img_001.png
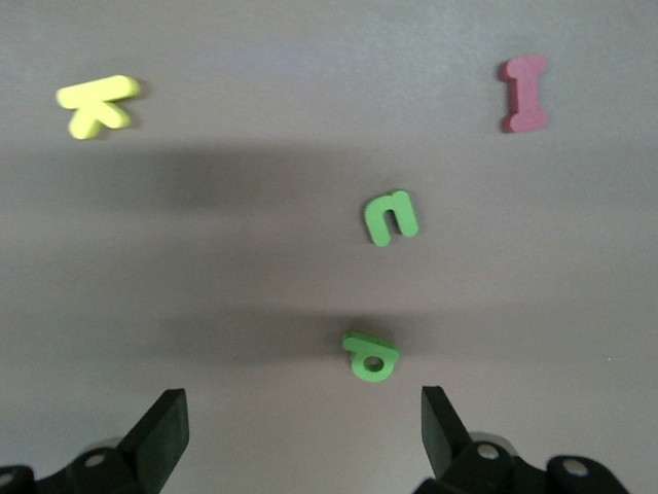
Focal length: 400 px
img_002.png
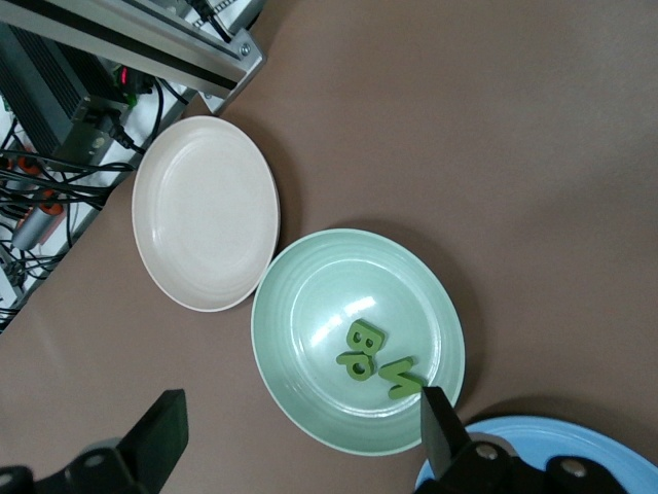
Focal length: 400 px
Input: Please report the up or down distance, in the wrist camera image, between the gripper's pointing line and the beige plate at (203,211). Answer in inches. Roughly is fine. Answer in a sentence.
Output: Jog 3 in up.
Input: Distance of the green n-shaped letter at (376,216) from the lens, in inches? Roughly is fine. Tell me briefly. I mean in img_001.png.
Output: Looks like 8 in.
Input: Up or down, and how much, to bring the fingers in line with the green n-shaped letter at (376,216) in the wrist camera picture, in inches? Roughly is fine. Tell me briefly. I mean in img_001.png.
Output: Roughly 3 in up.
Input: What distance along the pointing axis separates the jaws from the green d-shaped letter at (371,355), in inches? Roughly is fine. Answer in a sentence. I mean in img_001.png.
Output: It's 2 in.
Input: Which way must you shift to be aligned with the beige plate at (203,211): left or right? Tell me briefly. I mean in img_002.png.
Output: Left.
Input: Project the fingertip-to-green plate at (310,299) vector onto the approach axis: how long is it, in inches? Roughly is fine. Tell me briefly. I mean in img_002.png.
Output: Estimated 8 in.
